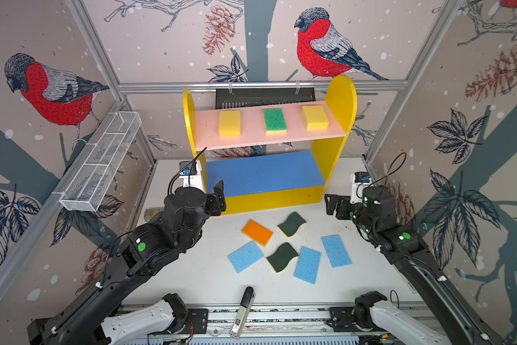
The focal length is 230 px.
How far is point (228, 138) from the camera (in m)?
0.728
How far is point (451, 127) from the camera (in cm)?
73.8
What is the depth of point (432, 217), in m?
0.830
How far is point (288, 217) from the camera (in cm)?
98.0
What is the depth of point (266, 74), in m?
0.950
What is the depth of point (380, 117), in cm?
108.7
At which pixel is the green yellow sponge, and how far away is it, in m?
(274, 119), 0.756 m
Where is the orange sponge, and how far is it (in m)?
(257, 233), 0.948 m
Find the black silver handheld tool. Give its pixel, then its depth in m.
(249, 296), 0.747 m
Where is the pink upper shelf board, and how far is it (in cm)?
(252, 133), 73.9 cm
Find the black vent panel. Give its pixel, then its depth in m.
(224, 98), 0.948 m
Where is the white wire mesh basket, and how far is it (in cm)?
(91, 179), 74.1 cm
